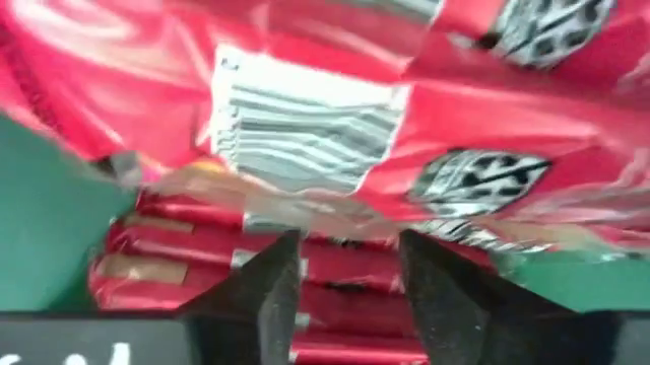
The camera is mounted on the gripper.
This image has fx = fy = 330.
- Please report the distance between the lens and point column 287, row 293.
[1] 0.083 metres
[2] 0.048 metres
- [1] 0.083 metres
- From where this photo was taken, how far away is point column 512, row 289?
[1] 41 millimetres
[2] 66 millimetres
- [2] 66 millimetres
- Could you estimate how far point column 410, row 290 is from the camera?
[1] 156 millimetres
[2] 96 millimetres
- [2] 96 millimetres
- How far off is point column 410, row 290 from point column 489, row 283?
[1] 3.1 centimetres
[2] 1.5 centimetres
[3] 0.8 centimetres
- [1] 3.1 centimetres
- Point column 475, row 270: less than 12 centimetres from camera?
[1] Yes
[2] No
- [1] Yes
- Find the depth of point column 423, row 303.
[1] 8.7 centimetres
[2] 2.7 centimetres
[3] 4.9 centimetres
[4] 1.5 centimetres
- [1] 8.7 centimetres
